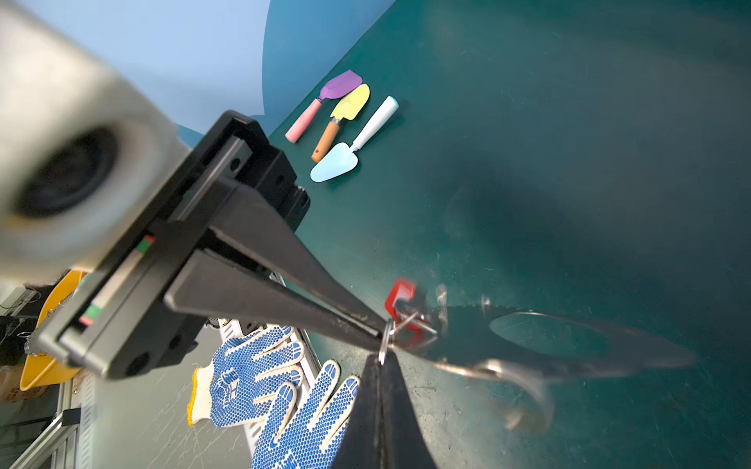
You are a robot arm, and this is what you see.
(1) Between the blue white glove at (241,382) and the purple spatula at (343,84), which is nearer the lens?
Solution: the blue white glove
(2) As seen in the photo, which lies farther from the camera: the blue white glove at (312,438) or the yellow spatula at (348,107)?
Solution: the yellow spatula
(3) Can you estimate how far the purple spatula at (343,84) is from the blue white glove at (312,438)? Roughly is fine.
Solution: 585 mm
